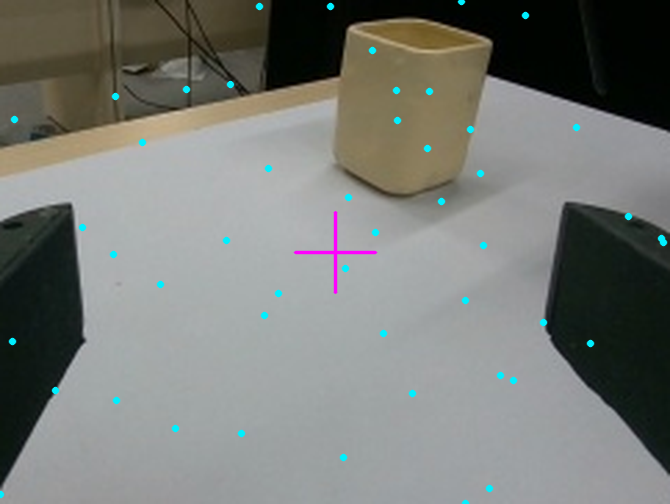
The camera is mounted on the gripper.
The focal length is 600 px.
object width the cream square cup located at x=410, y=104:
103 millimetres.
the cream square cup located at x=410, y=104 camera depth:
421 millimetres.
